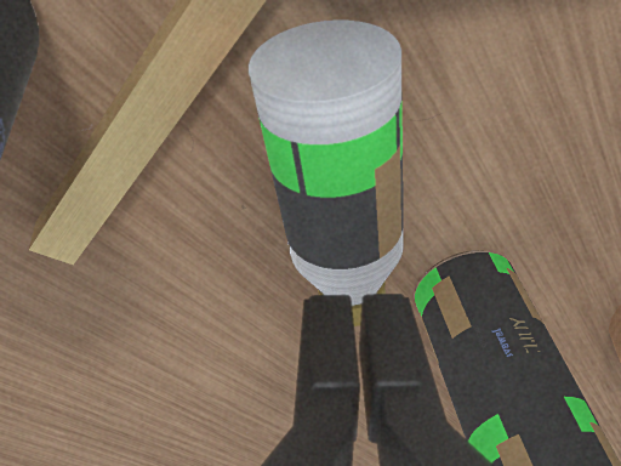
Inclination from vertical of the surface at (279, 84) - 0 deg
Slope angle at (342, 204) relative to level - 6 deg
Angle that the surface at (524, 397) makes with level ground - 90 deg
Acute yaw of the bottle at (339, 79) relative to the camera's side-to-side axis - 83 deg
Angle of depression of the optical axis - 44 deg
